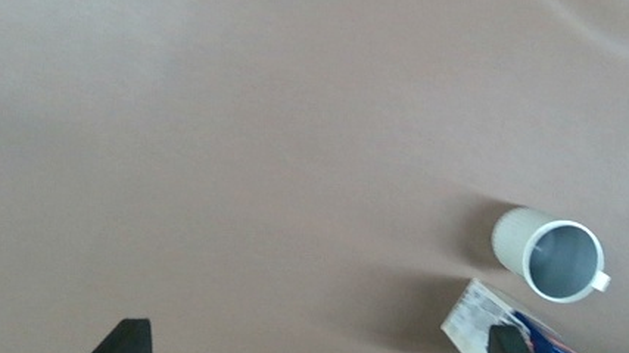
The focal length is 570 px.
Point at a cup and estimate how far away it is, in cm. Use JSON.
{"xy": [553, 252], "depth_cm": 65.6}
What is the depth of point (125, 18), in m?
0.594
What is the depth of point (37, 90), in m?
0.587
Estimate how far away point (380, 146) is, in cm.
63.7
